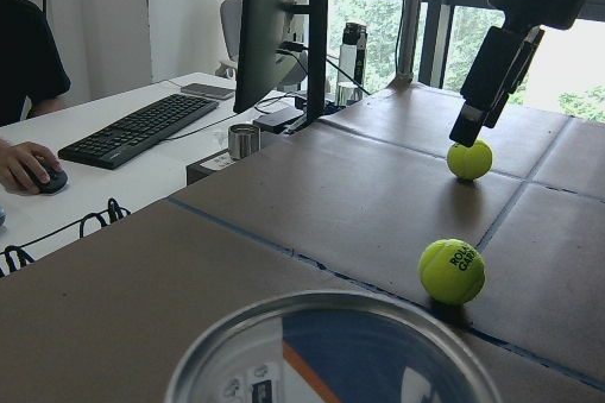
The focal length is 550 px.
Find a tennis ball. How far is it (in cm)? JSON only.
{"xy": [451, 266], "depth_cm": 56.1}
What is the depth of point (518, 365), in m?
0.51
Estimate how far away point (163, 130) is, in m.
1.25
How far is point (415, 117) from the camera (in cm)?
114.5
